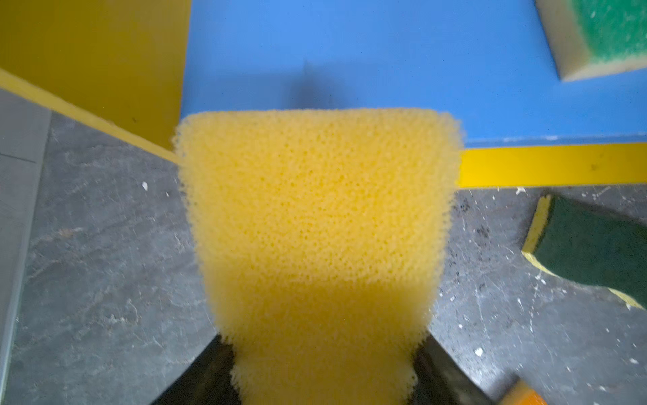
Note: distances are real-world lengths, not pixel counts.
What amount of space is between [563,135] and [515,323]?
0.20 metres

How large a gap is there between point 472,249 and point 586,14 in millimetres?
199

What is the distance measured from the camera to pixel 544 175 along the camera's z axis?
246mm

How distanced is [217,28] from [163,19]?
3.0cm

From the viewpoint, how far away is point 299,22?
144 mm

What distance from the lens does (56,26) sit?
0.260 ft

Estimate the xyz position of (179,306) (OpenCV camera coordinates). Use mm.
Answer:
(-167, 125, 263)

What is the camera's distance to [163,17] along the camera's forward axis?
128 millimetres

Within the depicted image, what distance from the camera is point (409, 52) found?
135mm

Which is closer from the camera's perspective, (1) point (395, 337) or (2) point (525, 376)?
(1) point (395, 337)

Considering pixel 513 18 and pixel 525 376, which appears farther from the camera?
pixel 525 376

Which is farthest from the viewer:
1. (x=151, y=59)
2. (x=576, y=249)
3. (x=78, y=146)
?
(x=78, y=146)

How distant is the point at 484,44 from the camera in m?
0.13

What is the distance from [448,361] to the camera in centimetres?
6.4

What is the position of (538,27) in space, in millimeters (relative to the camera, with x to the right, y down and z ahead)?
(125, -90, 131)

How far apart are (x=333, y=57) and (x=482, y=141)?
9.7 centimetres

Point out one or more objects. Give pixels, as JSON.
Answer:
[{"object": "yellow sponge", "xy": [315, 228]}]

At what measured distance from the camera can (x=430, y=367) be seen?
63mm
